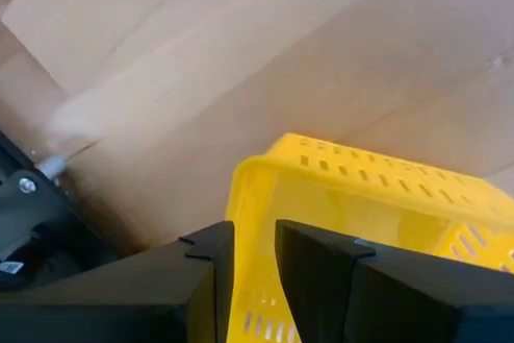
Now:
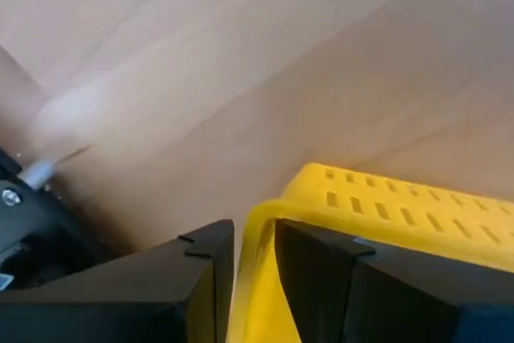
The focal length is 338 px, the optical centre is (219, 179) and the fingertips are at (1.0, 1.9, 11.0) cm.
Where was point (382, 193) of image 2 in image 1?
[346, 156]
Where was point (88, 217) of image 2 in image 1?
[93, 210]
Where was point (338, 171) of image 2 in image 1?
[310, 140]
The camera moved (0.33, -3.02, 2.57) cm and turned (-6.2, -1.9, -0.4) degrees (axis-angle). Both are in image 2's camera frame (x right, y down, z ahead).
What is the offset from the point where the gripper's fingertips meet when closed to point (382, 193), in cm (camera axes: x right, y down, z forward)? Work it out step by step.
Match in image 1: (346, 156)
Lens distortion: small
With the camera's turn undone = (346, 156) rotated by (6.2, 1.9, 0.4) degrees = (361, 119)
Parallax in y = 119 - 193 = -74 px
Pixels from centre = 119 - 179 = -60 px
Depth = (focal length × move down - pixels from centre × move ahead) / parallax = (338 × (-3.02) - (-60) × 2.57) / (-74) = (-1020.76 - (-154.2)) / (-74) = -866.56 / (-74) = 11.7 cm
Right of the camera = (x - centre x) × depth / focal length = (382 - 219) × 11.7 / 338 = 5.6 cm
Down from the camera = (y - centre y) × depth / focal length = (193 - 179) × 11.7 / 338 = 0.5 cm
Offset = (right, down, depth) - fingertips = (5.6, 0.5, 11.7) - (1.0, 1.9, 11.0) = (4.6, -1.4, 0.7) cm
Between the fingers? maybe
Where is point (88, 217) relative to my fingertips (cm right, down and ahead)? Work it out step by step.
Match in image 1: (93, 210)
Lens distortion: small
With the camera's turn undone = (93, 210) rotated by (6.2, 1.9, 0.4) degrees = (106, 172)
Parallax in y = 172 - 217 = -45 px
Pixels from centre = 172 - 179 = -7 px
Depth = (focal length × move down - pixels from centre × move ahead) / parallax = (338 × (-3.02) - (-7) × 2.57) / (-45) = (-1020.76 - (-17.99)) / (-45) = -1002.77 / (-45) = 22.3 cm
Right of the camera = (x - centre x) × depth / focal length = (88 - 219) × 22.3 / 338 = -8.6 cm
Down from the camera = (y - centre y) × depth / focal length = (217 - 179) × 22.3 / 338 = 2.5 cm
Offset = (right, down, depth) - fingertips = (-8.6, 2.5, 22.3) - (1.0, 1.9, 11.0) = (-9.6, 0.6, 11.3) cm
Between the fingers? no
